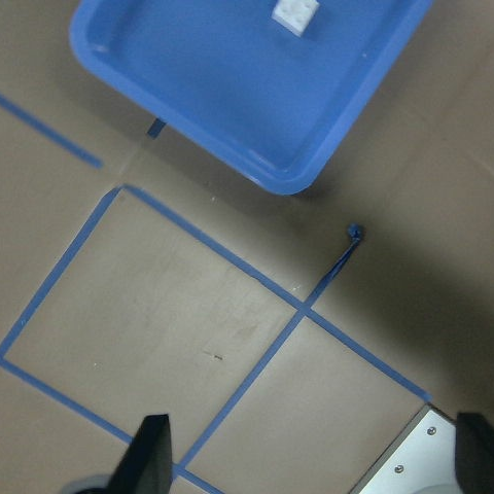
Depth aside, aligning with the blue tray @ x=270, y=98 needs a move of 0.9 inches to the left and 6.9 inches up.
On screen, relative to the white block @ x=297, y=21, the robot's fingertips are lower.
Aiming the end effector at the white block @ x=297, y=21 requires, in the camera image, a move up.
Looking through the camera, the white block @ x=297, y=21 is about 18.1 inches away.
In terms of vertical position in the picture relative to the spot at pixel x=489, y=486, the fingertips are further up.
